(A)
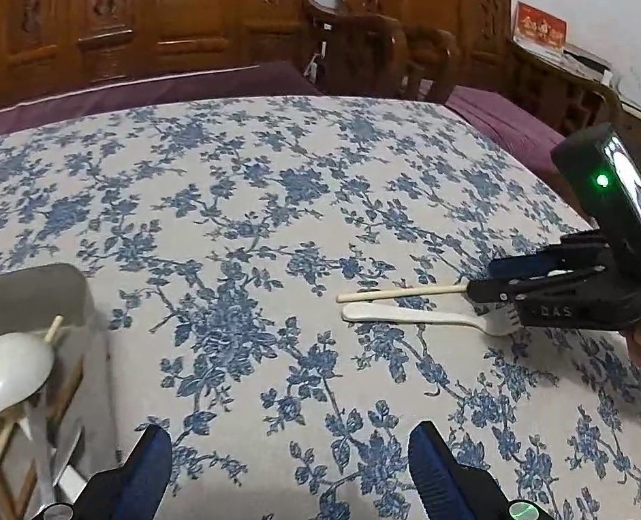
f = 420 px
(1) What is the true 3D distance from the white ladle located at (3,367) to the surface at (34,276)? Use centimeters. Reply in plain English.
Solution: The straight-line distance between the white ladle located at (3,367) and the surface at (34,276) is 5.8 centimeters.
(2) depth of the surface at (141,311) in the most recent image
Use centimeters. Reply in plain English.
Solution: From where the picture was taken, the surface at (141,311) in the most recent image is about 26.2 centimeters away.
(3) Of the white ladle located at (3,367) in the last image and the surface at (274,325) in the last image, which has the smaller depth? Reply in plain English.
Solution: Looking at the white ladle located at (3,367) in the last image and the surface at (274,325) in the last image, what sits nearer the lens is the white ladle located at (3,367) in the last image.
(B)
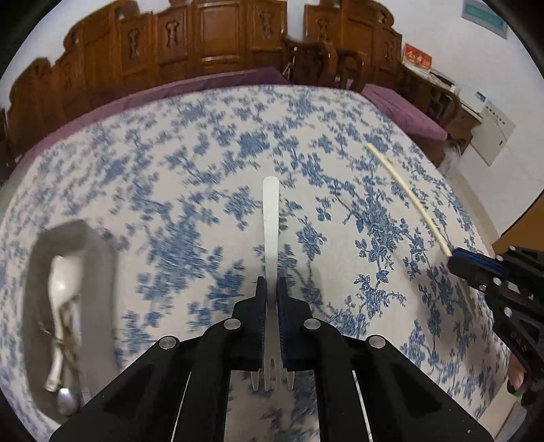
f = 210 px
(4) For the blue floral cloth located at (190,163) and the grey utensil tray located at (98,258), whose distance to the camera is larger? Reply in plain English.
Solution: In this photo, of the blue floral cloth located at (190,163) and the grey utensil tray located at (98,258), the more distant one is the blue floral cloth.
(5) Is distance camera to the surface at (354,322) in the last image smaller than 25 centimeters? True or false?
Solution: true
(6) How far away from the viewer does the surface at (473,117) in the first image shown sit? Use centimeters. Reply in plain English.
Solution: The surface at (473,117) in the first image shown has a depth from the camera of 97.8 centimeters.
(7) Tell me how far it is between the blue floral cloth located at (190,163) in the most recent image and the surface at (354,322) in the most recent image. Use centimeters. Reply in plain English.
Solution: Taking depth into account, the blue floral cloth located at (190,163) in the most recent image and the surface at (354,322) in the most recent image are 27.8 centimeters apart.
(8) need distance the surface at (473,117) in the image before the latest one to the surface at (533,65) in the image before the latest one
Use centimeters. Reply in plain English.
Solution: In the real scene, the surface at (473,117) in the image before the latest one and the surface at (533,65) in the image before the latest one are separated by 61.0 centimeters, point to point.
